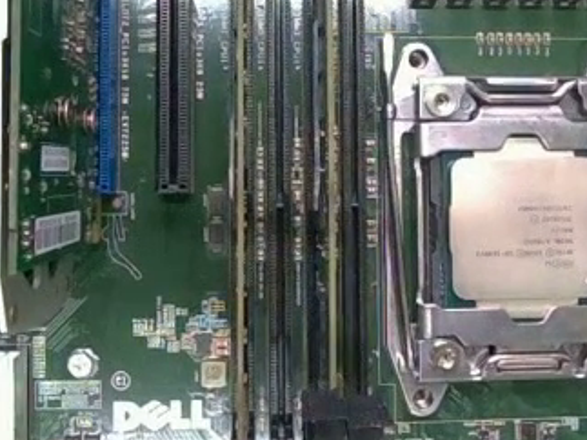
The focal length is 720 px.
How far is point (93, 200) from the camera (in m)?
0.182
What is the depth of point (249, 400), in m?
0.194
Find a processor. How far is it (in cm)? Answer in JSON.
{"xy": [533, 230], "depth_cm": 19.6}
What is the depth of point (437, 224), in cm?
19.8
